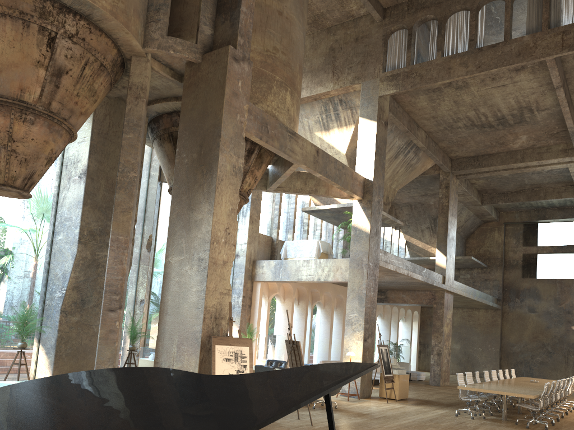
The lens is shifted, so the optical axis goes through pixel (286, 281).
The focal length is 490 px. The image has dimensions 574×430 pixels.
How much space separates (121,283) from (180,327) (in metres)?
1.28

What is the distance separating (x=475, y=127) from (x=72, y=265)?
46.5 ft

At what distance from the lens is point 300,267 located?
623 inches

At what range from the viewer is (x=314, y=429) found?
877 cm

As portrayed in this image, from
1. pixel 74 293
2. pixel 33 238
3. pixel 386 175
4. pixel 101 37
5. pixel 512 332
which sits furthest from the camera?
pixel 33 238

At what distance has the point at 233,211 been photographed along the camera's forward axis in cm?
850

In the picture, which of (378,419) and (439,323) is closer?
(378,419)

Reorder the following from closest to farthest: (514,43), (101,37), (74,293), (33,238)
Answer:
(101,37), (74,293), (514,43), (33,238)

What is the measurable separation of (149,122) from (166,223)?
4506 cm

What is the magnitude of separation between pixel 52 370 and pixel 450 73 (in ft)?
40.1

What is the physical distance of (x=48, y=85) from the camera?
307 inches

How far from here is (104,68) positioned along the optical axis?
27.8 feet

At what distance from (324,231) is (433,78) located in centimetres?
4966

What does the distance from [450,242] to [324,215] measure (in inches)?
230

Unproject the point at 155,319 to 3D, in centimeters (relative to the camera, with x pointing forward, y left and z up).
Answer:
(5390, 1438, -415)

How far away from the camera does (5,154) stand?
786cm

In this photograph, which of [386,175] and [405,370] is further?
[405,370]

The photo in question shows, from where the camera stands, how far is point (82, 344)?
10396 millimetres

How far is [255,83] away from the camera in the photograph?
10.7 meters

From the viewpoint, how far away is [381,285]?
1989 cm

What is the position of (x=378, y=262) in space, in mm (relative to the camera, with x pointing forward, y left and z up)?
(14545, -2706, 568)

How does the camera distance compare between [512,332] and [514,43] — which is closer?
[514,43]

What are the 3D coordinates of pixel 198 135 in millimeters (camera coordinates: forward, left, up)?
(8582, 1548, 2552)
